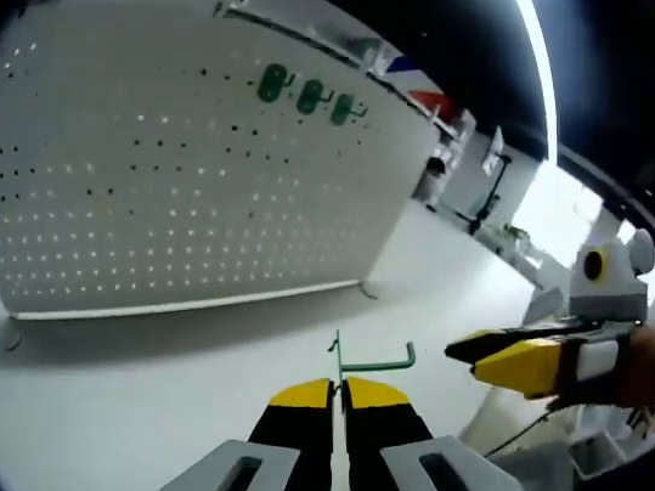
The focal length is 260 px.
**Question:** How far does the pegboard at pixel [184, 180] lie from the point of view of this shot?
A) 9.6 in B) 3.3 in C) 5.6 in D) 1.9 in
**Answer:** A)

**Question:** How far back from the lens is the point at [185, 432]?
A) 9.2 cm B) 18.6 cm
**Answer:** B)

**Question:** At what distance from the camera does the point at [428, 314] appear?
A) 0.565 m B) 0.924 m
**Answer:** A)

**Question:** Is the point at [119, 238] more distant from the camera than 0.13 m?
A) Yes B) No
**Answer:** A)

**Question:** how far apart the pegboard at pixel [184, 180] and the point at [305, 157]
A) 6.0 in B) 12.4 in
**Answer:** A)

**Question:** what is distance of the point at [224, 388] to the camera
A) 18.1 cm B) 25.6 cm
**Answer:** B)

